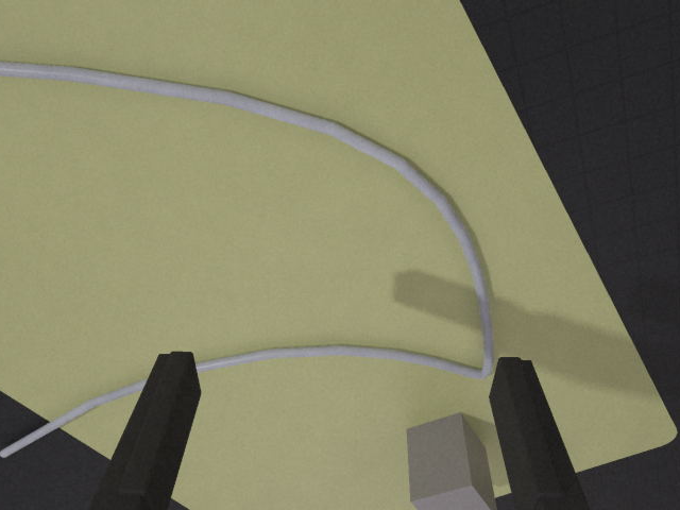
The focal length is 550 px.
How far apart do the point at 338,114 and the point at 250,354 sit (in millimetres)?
120

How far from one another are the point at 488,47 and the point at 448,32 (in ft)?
0.044

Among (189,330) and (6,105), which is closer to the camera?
(6,105)

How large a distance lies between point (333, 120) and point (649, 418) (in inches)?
8.66

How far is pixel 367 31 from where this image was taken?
0.546 feet

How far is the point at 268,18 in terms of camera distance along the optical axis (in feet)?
0.545

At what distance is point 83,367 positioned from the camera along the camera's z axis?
265 mm

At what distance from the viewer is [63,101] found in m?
0.186

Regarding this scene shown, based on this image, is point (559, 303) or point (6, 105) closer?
point (6, 105)

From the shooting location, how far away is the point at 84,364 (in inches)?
10.39

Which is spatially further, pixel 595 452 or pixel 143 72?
pixel 595 452

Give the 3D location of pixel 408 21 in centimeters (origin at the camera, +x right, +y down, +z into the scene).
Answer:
(2.1, -7.0, 16.4)

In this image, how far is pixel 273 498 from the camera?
0.329 meters

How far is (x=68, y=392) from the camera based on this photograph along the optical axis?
277 millimetres

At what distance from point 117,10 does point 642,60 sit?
6.30 inches

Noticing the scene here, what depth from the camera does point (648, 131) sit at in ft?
0.593

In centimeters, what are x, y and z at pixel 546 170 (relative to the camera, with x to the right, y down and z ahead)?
(7.3, -3.0, 19.2)
